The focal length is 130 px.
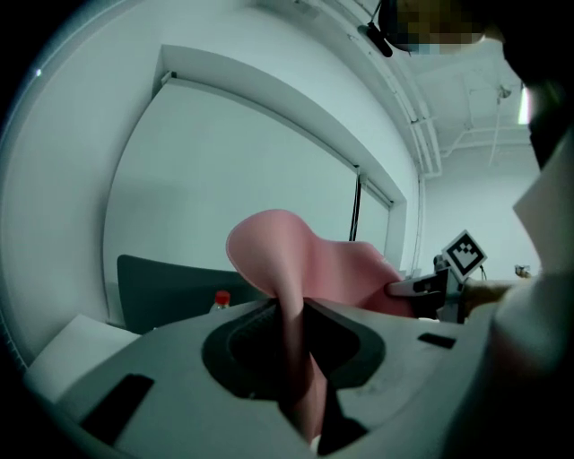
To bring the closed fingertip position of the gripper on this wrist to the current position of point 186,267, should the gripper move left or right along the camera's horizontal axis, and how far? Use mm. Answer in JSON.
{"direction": "left", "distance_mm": 254}

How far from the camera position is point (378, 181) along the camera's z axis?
1.046 m

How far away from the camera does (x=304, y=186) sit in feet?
2.189

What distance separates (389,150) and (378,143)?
0.974 ft

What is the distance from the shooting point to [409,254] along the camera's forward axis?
1400 mm

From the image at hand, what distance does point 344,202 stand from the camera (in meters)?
0.842

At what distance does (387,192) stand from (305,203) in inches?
42.97

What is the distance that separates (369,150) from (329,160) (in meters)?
0.298

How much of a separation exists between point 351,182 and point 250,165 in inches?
27.55

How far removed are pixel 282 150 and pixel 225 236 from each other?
47.5cm

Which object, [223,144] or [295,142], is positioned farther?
[295,142]

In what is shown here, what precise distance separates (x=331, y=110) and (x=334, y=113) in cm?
2.8

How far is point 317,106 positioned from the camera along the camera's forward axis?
1.673 ft

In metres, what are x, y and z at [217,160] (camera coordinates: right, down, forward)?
(-0.275, -0.269, 0.454)

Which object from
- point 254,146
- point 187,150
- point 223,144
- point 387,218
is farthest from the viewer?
point 387,218

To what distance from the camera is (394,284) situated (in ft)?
0.610

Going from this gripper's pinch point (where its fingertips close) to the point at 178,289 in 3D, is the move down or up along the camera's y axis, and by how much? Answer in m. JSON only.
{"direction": "down", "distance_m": 0.093}

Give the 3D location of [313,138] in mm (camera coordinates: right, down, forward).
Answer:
(144, -533, 689)

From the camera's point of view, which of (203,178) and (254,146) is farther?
(254,146)

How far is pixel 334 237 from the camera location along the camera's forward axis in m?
0.801

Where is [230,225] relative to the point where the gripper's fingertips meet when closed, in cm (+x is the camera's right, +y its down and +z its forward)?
(-23.0, -7.2, 38.7)

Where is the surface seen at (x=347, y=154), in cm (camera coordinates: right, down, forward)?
(40.5, -52.3, 81.8)

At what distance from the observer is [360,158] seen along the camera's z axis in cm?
82.2

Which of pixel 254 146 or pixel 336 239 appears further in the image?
pixel 336 239

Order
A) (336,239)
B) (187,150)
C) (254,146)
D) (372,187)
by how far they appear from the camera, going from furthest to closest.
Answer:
(372,187) → (336,239) → (254,146) → (187,150)

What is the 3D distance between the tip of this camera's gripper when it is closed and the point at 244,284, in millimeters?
291

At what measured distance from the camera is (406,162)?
4.463ft
